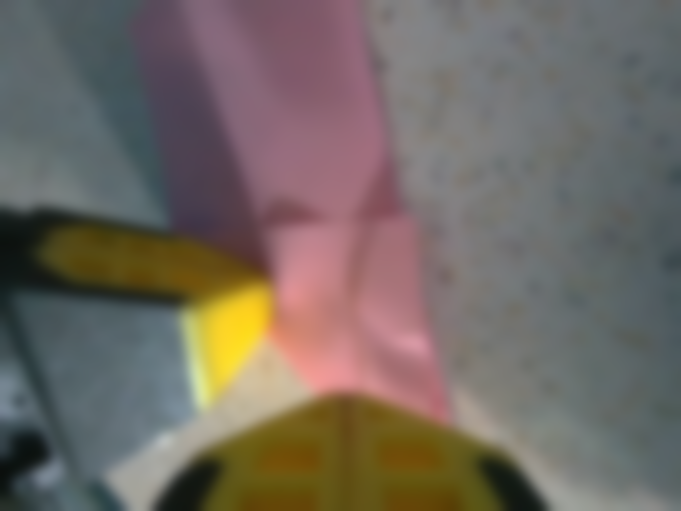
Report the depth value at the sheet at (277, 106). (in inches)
5.1 inches

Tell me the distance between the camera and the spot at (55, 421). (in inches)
3.8 inches

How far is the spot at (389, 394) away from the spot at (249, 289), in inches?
2.0 inches

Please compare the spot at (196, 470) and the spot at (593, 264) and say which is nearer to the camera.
the spot at (196, 470)

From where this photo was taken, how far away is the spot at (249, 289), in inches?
4.8 inches

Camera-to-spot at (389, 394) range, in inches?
4.6 inches

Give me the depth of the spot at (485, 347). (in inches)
4.0 inches

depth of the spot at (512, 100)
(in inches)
3.6 inches

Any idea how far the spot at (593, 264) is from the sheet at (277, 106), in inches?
3.8 inches

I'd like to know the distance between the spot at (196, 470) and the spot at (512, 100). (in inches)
3.7 inches

